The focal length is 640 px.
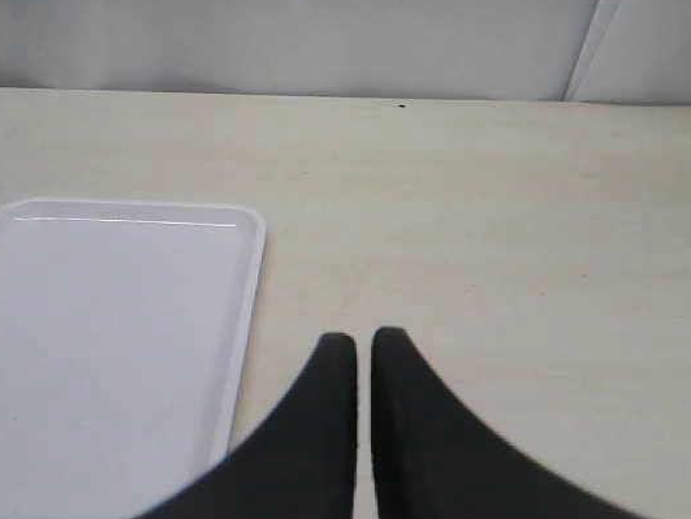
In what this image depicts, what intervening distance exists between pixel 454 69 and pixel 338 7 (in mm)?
136

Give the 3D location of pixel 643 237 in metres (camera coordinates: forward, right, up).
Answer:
(0.481, 0.221, 0.017)

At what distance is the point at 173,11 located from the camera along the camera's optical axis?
622mm

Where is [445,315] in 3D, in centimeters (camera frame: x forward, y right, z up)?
(40.1, 6.2, -3.5)

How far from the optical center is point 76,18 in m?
0.624

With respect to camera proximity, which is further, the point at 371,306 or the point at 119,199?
the point at 119,199

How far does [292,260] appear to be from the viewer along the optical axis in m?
0.440

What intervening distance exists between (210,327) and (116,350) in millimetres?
53

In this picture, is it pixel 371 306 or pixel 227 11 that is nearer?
pixel 371 306

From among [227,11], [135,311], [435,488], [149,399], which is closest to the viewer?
[435,488]

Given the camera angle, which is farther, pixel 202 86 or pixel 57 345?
pixel 202 86

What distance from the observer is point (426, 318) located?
1.306 feet

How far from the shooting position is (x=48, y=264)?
0.422 meters

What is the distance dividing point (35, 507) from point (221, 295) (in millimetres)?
158

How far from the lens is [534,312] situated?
408 mm

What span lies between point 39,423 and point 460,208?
0.324 m

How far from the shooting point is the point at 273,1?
620mm

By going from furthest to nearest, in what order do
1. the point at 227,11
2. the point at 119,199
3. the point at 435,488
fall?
the point at 227,11
the point at 119,199
the point at 435,488

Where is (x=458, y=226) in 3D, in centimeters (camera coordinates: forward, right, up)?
(48.2, 8.5, 2.5)

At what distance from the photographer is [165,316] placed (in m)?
0.386

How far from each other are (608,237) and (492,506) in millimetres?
457

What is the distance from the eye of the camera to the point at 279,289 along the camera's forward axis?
16.35 inches

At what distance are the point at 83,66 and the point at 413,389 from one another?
659 mm
